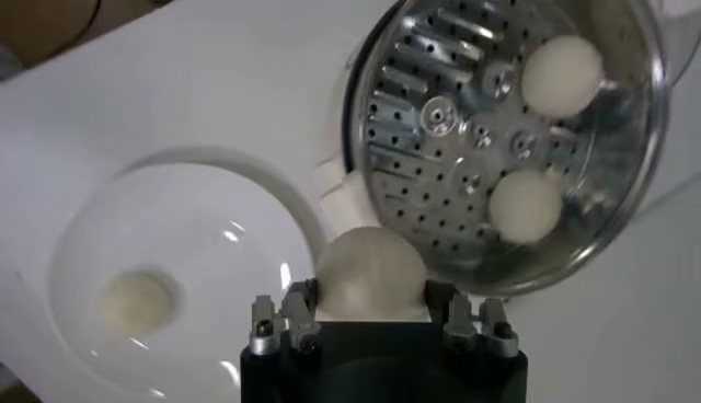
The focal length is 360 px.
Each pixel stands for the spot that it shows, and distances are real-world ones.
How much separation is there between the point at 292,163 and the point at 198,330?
25.7 cm

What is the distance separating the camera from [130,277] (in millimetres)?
452

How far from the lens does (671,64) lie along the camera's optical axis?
598mm

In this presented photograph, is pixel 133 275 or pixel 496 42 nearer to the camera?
pixel 496 42

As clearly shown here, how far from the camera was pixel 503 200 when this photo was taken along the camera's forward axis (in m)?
0.377

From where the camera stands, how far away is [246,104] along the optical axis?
45.3 cm

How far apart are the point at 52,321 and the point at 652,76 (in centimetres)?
70.6

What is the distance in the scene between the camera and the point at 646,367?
2.166 ft

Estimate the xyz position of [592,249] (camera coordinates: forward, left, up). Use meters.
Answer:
(0.345, -0.227, -0.041)

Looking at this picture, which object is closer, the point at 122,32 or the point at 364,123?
the point at 364,123

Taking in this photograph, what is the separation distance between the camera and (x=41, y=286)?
0.431 m

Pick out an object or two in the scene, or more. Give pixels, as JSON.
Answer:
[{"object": "smooth cream-white baozi bun", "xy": [370, 274]}]

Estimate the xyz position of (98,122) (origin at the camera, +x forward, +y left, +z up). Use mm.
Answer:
(414, 295, 96)

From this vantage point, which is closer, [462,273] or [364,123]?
[364,123]

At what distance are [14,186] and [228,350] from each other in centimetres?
31.8

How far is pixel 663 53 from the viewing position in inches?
12.60

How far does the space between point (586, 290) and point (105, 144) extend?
2.382ft

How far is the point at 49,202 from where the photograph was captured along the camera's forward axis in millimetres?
416
